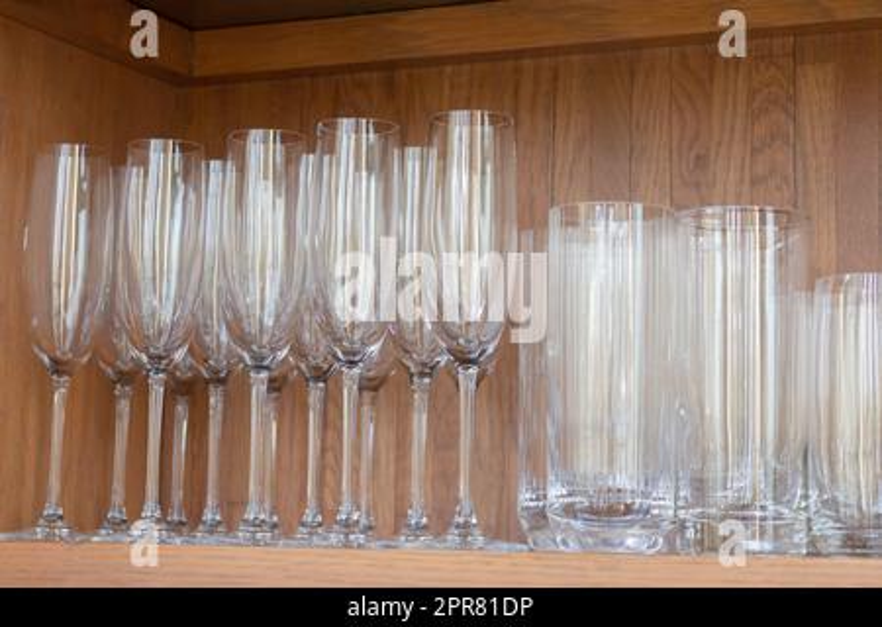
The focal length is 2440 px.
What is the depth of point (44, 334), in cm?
130.4
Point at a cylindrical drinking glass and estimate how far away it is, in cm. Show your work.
Position in the image: (610, 379)
Endpoints: (610, 202), (614, 551)
Apparent span = √((614 - 610)² + (551 - 202)²) = 349 px
True span ≈ 17.1 cm
Distance = focal length × true span / apparent span = 2440 × 17.1 / 349 = 119.6 cm
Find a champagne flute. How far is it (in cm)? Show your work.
Position in the image: (471, 267)
Endpoints: (467, 545), (475, 110)
Apparent span = √((475 - 467)² + (545 - 110)²) = 435 px
True span ≈ 22.1 cm
Distance = focal length × true span / apparent span = 2440 × 22.1 / 435 = 124.0 cm
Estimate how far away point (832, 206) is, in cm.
135.9
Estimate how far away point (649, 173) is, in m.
1.41
